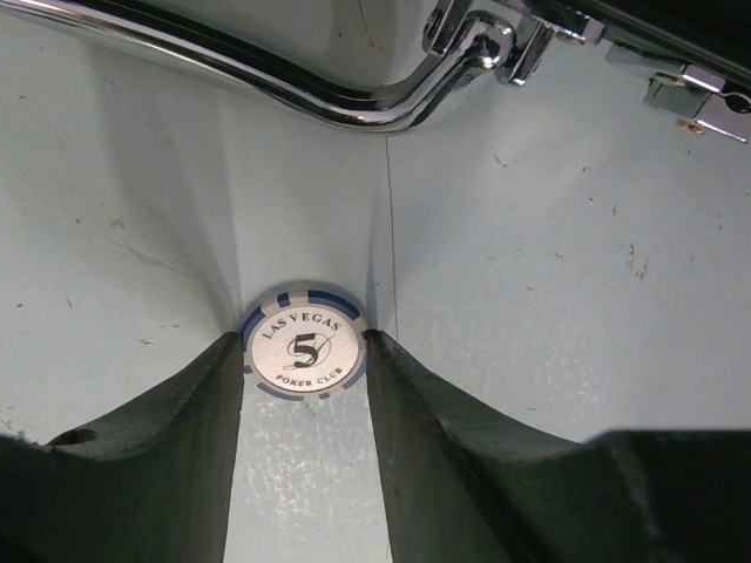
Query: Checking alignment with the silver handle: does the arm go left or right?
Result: From what I can see, right.
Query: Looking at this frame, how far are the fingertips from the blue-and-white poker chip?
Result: Approximately 5 millimetres.
